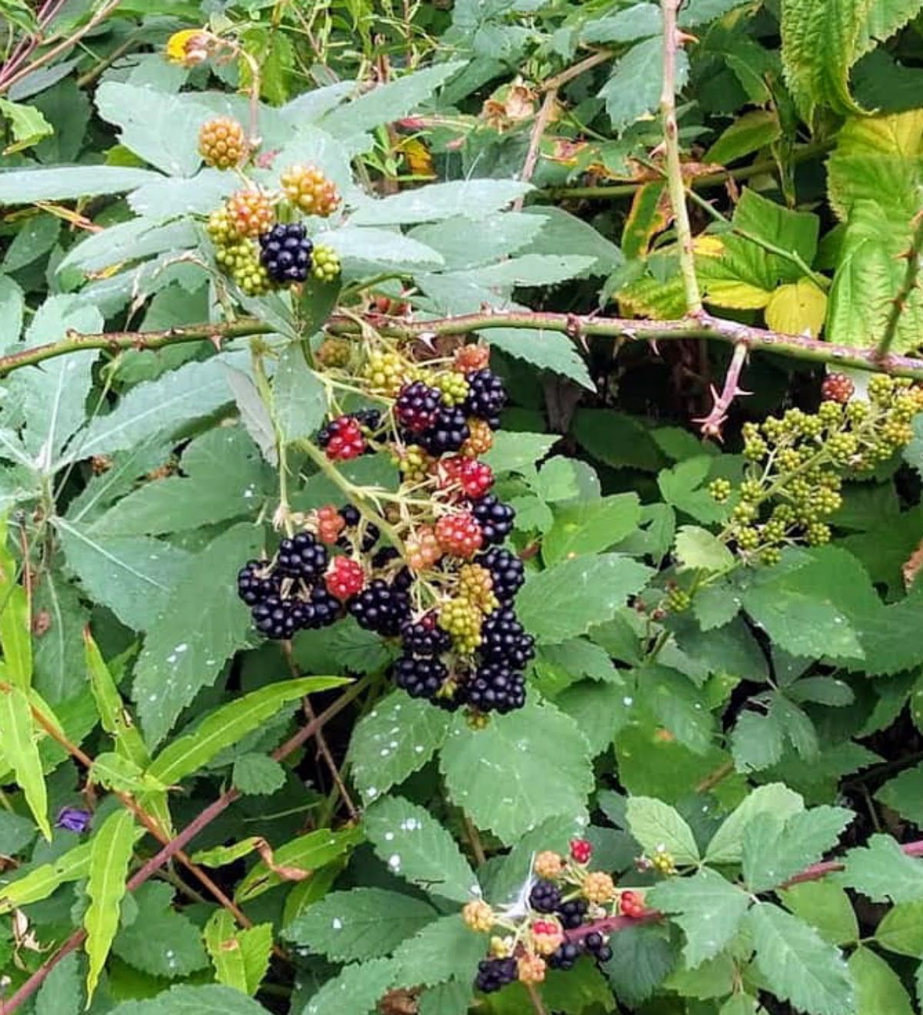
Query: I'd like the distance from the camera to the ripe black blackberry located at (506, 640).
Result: 58.4 cm
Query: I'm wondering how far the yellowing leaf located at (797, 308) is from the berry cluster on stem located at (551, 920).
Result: 37.3 cm
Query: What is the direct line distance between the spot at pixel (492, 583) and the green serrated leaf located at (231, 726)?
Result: 12.0 cm
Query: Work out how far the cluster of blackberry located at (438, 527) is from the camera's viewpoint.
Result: 57.3 cm
